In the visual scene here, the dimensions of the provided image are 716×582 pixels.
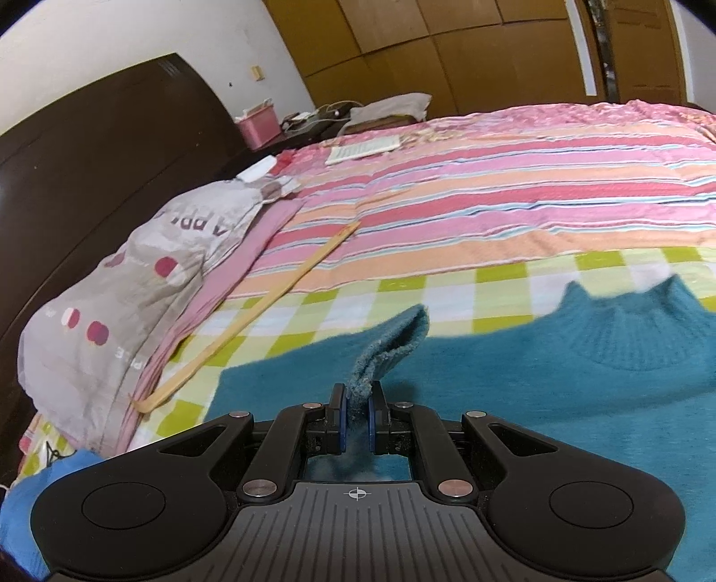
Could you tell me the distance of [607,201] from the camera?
0.337m

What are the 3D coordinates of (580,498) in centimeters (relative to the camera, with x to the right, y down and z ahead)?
(4.3, 3.7, 4.6)

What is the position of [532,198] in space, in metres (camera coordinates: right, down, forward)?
(0.244, -0.155, 0.404)

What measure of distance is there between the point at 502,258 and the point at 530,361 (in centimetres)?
16.4

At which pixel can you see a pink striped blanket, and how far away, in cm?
[492, 193], 45.2 cm

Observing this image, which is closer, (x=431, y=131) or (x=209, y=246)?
(x=209, y=246)

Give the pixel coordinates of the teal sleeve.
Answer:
(385, 354)

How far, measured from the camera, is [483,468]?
2.78 inches

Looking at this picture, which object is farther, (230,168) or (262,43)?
(262,43)

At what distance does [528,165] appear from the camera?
47.4 centimetres

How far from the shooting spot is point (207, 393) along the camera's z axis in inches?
13.70

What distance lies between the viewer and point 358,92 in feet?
5.580

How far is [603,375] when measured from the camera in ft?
0.597

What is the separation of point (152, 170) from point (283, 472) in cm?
101.2

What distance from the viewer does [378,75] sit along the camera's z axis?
159.2 centimetres

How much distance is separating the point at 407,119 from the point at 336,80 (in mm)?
1066

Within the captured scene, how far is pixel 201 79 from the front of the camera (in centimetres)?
91.6

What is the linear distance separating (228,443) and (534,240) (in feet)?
1.227

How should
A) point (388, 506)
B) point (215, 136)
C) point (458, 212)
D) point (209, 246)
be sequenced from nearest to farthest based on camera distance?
point (388, 506)
point (458, 212)
point (209, 246)
point (215, 136)
